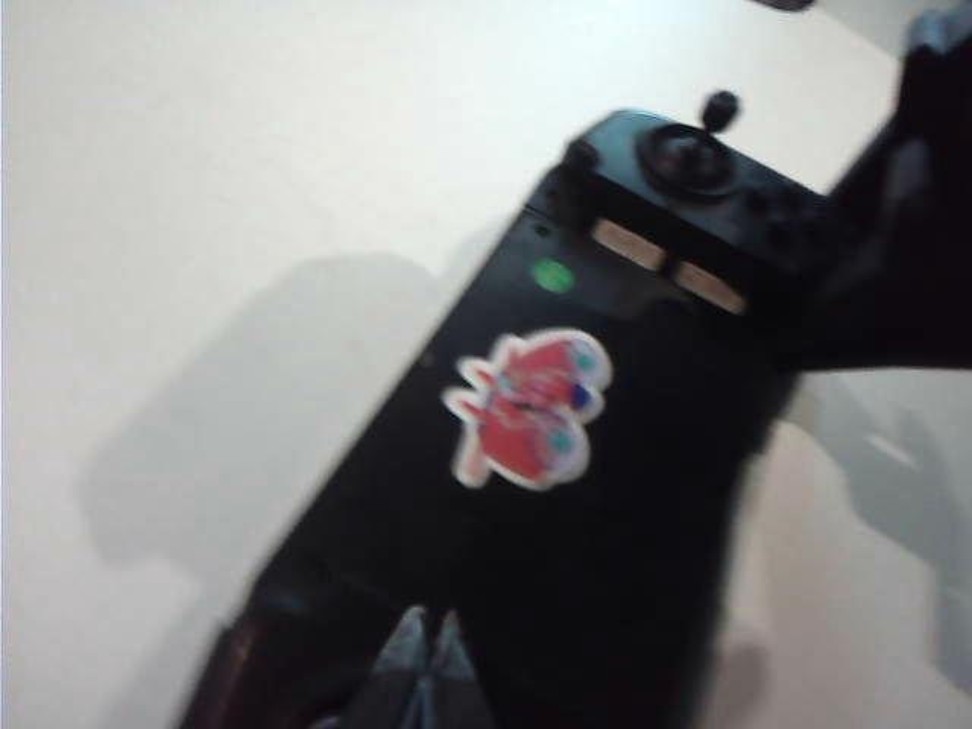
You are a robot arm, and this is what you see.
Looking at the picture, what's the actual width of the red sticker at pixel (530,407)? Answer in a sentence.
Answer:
Edge to edge, the red sticker at pixel (530,407) spans 0.035 m.
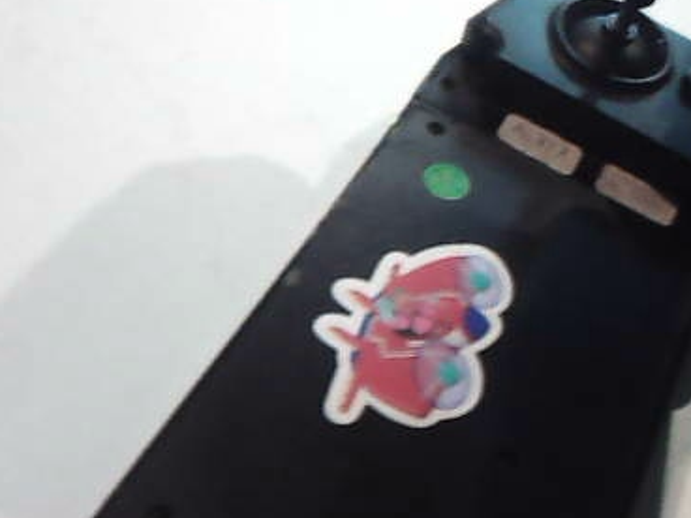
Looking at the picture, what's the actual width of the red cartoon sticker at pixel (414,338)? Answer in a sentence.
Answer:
Edge to edge, the red cartoon sticker at pixel (414,338) spans 0.035 m.
